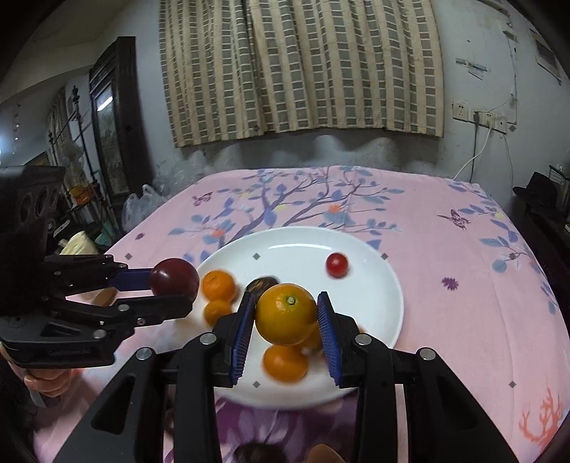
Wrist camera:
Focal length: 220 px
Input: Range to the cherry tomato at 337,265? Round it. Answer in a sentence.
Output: The cherry tomato at 337,265 lies at roughly 0.27 meters from the camera.
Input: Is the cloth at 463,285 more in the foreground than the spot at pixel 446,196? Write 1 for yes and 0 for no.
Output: 1
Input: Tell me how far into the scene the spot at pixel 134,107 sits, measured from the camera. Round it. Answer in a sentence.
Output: In this image, the depth of the spot at pixel 134,107 is roughly 1.04 meters.
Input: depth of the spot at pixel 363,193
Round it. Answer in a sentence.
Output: By my estimate, the spot at pixel 363,193 is 0.46 meters from the camera.
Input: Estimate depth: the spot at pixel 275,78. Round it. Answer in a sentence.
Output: The camera is separated from the spot at pixel 275,78 by 0.71 meters.
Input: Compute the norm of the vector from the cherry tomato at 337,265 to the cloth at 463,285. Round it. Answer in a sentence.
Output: The direct distance between the cherry tomato at 337,265 and the cloth at 463,285 works out to 0.19 meters.
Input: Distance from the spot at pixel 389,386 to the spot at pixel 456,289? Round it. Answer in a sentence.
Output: Measured point to point, the spot at pixel 456,289 and the spot at pixel 389,386 are 0.26 meters apart.
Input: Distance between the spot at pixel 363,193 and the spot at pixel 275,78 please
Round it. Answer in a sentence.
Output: The distance of the spot at pixel 363,193 from the spot at pixel 275,78 is about 0.64 meters.
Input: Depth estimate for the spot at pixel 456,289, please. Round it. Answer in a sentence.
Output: From the viewpoint of this photo, the spot at pixel 456,289 is 0.22 meters away.
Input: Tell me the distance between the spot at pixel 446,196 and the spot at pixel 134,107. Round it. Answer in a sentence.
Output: As the crow flies, the spot at pixel 446,196 to the spot at pixel 134,107 is 1.79 meters.
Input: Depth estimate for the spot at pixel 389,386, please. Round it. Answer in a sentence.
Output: In this image, the depth of the spot at pixel 389,386 is roughly 0.05 meters.
